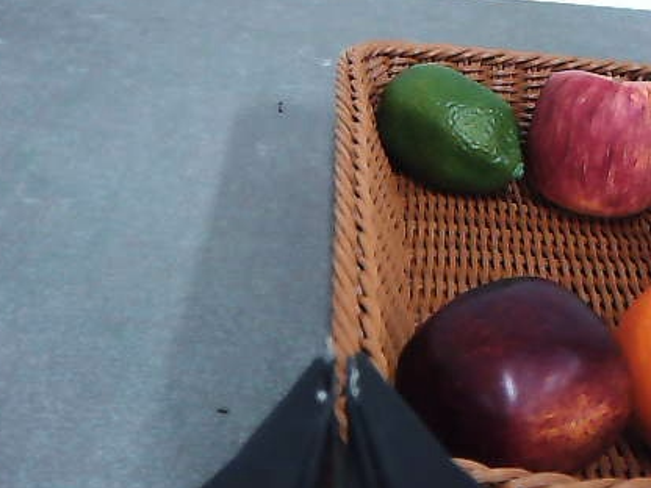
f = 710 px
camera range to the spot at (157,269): 32 cm
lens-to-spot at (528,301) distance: 21 cm
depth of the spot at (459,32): 61 cm
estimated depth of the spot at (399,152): 37 cm
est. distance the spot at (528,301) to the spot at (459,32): 45 cm
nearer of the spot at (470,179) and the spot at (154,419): the spot at (154,419)
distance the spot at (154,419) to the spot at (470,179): 19 cm
